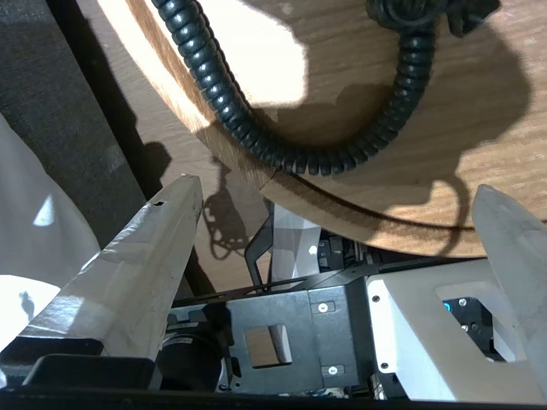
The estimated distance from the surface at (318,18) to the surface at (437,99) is 0.07 m.
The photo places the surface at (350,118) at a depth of 0.18 m.
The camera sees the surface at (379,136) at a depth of 0.17 m.
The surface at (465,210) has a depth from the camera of 0.21 m.
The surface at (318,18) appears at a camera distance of 0.16 m.
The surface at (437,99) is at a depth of 0.17 m.
